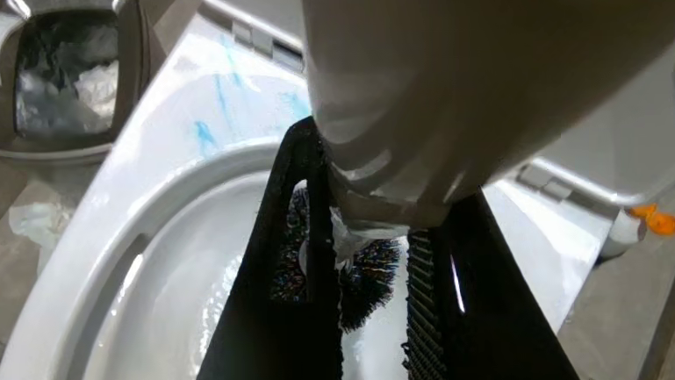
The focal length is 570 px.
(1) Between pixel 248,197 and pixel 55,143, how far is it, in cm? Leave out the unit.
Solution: 23.9
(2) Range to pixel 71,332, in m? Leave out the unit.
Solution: 0.433
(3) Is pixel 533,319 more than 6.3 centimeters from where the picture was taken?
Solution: Yes
